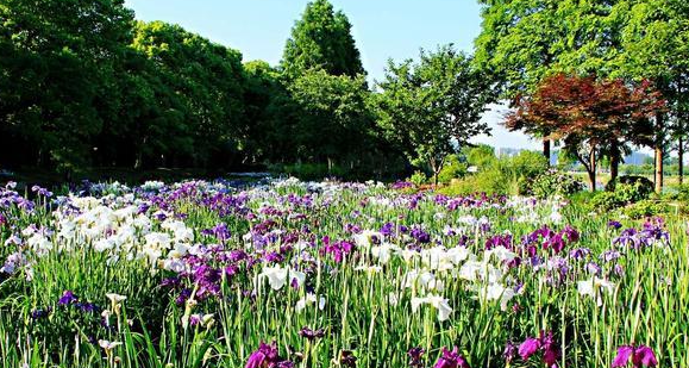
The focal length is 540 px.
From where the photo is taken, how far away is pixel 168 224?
377cm

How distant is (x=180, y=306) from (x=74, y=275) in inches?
26.3

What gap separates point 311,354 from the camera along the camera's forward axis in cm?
213

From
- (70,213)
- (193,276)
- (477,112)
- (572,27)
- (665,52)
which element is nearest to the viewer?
(193,276)

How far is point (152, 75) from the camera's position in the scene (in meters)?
27.0

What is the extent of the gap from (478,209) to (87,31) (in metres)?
16.0

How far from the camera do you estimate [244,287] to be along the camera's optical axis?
132 inches

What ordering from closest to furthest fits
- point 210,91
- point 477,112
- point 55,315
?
point 55,315, point 477,112, point 210,91

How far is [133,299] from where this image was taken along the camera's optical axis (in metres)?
3.21

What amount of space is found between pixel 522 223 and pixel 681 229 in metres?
1.80

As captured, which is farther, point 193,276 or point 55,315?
point 193,276

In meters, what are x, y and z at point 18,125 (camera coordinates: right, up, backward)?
(-10.11, 1.81, -16.07)

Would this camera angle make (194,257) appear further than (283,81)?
No

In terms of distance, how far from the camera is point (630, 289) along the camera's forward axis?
10.6 feet

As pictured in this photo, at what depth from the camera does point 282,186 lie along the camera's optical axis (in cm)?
1184

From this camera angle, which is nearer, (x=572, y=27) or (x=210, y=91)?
(x=572, y=27)

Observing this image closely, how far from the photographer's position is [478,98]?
24862 millimetres

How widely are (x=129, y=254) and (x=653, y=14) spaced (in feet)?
56.5

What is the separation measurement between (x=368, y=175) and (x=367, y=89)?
19.2ft

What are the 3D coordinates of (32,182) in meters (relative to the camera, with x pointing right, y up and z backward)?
(-8.95, 0.03, -14.90)

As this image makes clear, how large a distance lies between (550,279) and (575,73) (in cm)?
1782

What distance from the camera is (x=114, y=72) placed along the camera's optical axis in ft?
66.5

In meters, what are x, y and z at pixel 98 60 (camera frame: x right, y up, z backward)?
(-8.84, 4.44, -18.74)
